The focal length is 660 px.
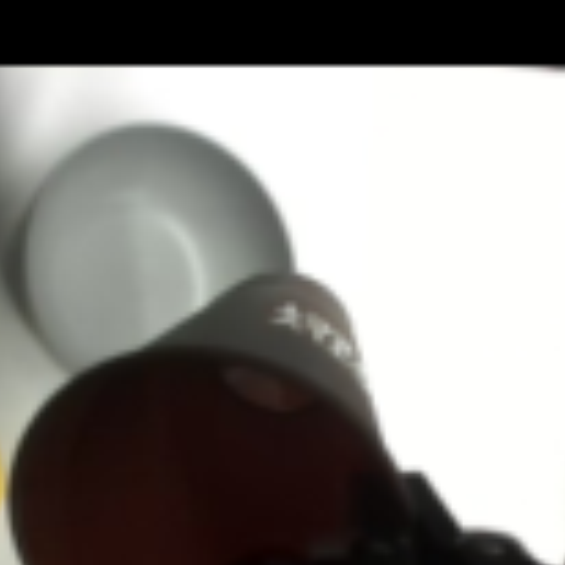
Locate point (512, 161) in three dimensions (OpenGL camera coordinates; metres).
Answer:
(0.220, 0.112, -0.671)

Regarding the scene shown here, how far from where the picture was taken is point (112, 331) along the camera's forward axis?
428 mm

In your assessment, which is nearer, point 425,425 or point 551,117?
point 425,425

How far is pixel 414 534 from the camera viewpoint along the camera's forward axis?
12.0cm

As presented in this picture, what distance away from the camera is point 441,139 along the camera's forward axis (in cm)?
61.8

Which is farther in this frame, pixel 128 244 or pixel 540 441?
pixel 540 441

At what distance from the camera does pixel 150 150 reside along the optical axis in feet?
1.450

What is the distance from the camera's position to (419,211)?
596 mm

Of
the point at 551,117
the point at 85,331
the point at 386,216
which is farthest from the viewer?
the point at 551,117

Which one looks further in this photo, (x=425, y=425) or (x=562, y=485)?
(x=562, y=485)

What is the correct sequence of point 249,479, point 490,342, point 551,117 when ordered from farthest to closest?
point 551,117
point 490,342
point 249,479

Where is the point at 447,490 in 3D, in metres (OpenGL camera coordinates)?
(0.152, -0.191, -0.588)

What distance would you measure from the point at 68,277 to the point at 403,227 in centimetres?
29.0

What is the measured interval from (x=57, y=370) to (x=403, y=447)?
0.302m

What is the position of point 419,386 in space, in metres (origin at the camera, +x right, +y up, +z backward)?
(0.121, -0.092, -0.580)

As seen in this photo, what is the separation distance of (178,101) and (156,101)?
0.016 meters

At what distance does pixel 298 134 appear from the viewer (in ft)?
1.750

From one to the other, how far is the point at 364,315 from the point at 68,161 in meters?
0.258

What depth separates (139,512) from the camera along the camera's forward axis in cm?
17.0

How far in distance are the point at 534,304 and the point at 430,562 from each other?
1.985 feet

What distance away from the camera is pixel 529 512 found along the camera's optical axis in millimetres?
651

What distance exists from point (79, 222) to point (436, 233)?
0.317 m

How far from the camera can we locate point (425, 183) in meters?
0.603
